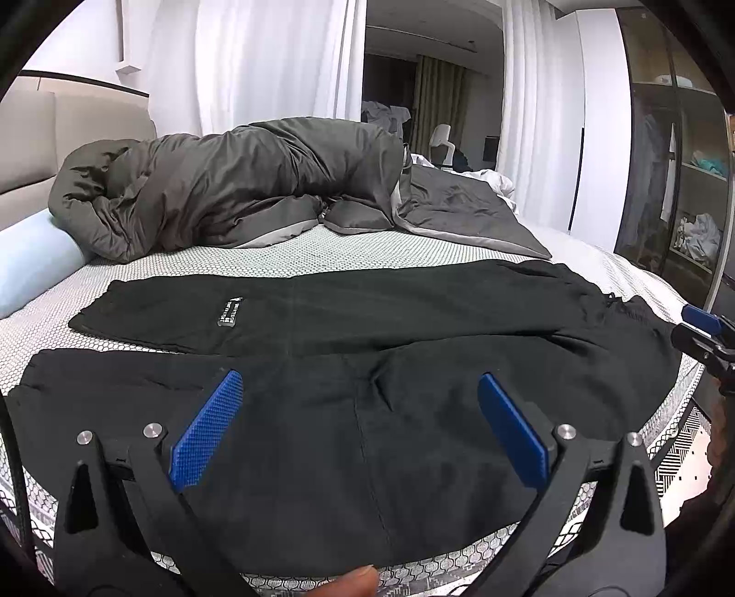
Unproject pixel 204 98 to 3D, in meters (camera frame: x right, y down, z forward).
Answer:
(-1.180, -1.478, 1.532)

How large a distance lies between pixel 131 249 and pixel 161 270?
14.8cm

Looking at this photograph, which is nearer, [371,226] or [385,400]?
[385,400]

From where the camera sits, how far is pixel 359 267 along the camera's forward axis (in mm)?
600

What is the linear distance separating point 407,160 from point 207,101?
1.743m

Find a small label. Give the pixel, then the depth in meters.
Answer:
[230,311], 0.371 meters

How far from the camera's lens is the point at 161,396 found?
0.718ft

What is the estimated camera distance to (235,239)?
0.672 meters

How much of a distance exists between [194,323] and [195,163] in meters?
0.489

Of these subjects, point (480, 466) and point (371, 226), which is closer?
point (480, 466)

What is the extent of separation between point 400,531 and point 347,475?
6.0 centimetres

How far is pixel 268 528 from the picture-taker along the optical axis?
0.437ft

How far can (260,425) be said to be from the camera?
21.6 centimetres

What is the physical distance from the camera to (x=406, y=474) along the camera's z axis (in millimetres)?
185

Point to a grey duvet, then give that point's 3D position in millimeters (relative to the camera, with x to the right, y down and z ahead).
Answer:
(230, 193), at (-330, -256, 641)

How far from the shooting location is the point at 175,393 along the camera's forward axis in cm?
22.7

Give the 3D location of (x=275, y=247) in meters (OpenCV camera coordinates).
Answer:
(-0.210, -0.115, 0.680)

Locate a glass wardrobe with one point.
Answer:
[679,184]

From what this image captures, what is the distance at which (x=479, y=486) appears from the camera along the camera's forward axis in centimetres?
17.2
